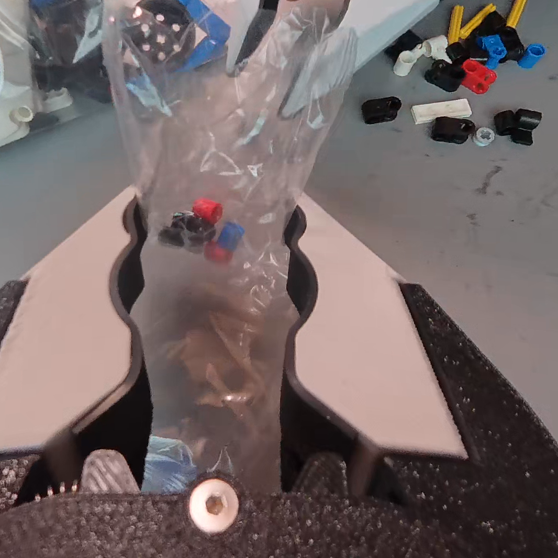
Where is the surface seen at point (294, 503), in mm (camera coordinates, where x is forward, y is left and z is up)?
(56, -1, -27)

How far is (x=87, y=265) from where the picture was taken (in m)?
0.09

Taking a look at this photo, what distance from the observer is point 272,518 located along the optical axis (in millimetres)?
54

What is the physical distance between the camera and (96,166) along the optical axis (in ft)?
0.57

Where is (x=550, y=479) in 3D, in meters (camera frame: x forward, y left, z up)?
(0.068, -0.036, -0.027)

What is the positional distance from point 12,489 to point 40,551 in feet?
0.04

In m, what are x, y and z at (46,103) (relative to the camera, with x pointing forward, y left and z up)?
(0.165, 0.103, 0.078)

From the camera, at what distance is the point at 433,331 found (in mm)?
88

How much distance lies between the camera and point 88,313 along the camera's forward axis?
0.08m

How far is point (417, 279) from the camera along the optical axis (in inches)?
6.91

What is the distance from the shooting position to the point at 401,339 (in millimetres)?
85

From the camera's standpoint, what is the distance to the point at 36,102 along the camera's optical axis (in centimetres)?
16.0

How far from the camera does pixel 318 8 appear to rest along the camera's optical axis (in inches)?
7.91
